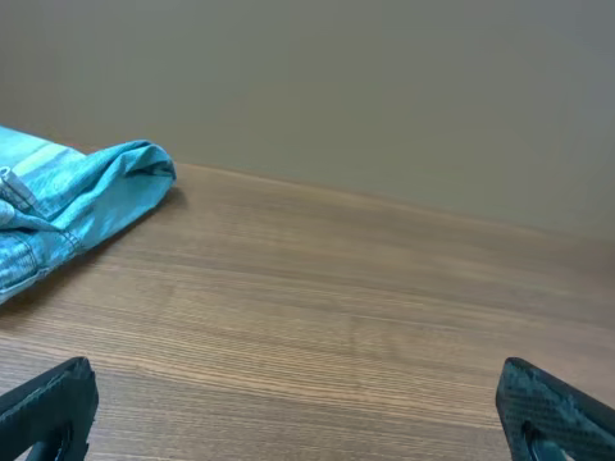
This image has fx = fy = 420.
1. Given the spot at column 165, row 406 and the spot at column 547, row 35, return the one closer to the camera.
the spot at column 165, row 406
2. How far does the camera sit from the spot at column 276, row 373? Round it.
31 cm
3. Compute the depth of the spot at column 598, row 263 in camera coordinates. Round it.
60 cm
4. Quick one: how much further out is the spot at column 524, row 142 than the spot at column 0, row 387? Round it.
34 cm
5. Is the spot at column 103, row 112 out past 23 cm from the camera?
yes
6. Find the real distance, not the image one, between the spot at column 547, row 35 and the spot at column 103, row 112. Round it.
59 cm
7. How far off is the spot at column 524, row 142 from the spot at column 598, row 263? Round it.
21 cm
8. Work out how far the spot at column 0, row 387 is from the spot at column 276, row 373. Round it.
18 cm
